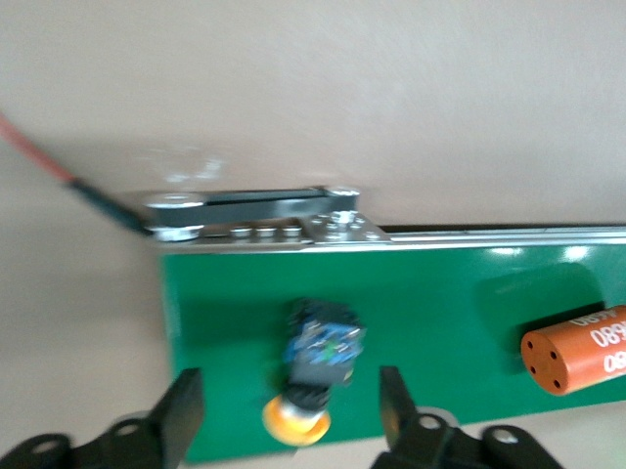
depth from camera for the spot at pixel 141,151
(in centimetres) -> ~24.4 cm.
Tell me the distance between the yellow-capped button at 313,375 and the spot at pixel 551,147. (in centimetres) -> ~26.6 cm.
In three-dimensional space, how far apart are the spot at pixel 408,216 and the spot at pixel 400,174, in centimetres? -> ~3.5 cm.
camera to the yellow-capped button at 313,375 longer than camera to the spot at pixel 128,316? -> No.
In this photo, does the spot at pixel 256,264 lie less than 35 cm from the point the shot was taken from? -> Yes.
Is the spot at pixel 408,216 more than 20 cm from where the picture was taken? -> Yes.
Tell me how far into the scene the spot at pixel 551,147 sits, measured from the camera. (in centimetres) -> ~31.1 cm.
